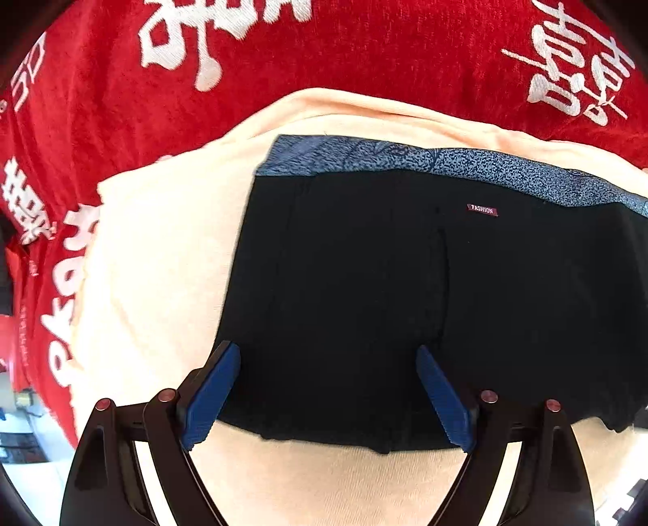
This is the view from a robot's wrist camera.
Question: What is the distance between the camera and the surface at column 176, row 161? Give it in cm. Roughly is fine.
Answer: 20 cm

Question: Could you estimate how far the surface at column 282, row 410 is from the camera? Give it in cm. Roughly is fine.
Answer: 10 cm

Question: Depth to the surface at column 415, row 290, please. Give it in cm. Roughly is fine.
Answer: 12 cm

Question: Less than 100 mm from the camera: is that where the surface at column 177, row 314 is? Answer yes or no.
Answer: no

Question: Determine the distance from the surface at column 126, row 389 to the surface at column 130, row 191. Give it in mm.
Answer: 205 mm

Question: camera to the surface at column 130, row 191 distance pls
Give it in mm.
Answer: 203 mm

